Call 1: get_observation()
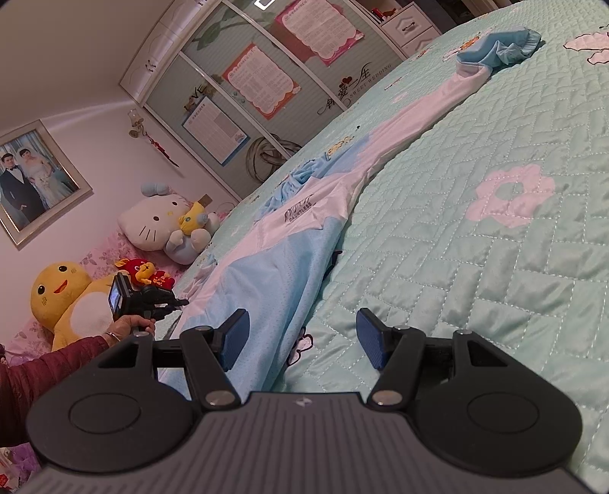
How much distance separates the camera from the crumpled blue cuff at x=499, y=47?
22.4 centimeters
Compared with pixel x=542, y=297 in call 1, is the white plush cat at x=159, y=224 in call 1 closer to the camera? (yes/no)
No
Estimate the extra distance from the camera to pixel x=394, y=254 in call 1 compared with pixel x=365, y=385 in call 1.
6.1 centimeters
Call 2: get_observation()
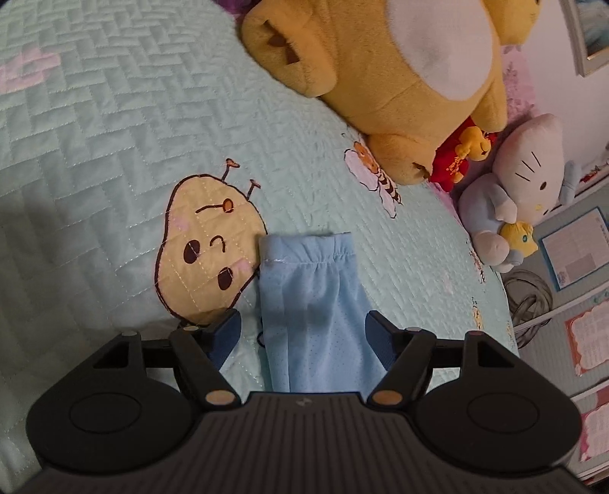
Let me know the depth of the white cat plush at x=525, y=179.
67.7 centimeters
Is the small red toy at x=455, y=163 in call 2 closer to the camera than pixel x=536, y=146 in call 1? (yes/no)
No
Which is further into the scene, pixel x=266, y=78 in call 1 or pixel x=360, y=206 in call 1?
Pixel x=266, y=78 in call 1
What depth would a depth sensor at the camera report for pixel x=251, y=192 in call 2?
19.8 centimeters
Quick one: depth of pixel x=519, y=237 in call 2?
75.7 centimeters
